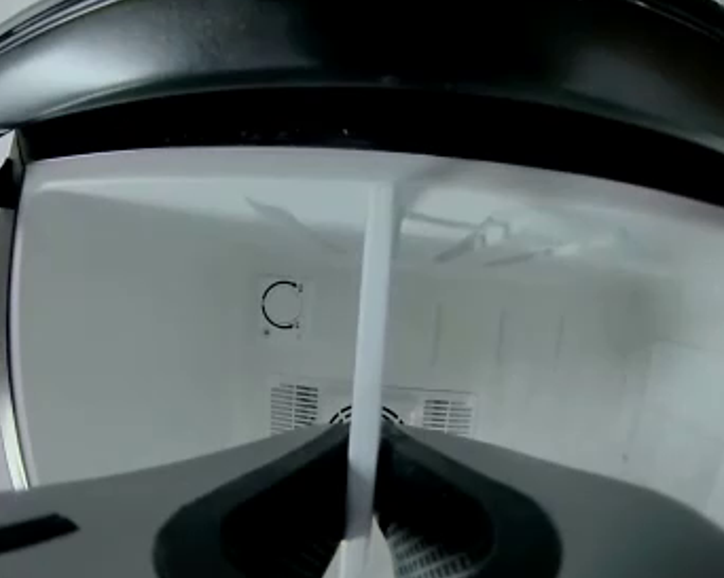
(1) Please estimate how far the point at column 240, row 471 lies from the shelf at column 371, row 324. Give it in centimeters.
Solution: 5.1
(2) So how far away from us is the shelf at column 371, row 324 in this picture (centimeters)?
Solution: 8.9
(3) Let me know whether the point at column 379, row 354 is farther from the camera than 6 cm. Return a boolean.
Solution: true
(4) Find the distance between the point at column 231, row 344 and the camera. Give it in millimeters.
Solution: 290
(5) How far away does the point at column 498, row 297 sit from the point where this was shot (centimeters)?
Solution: 28.1
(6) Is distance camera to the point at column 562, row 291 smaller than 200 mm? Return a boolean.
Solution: false
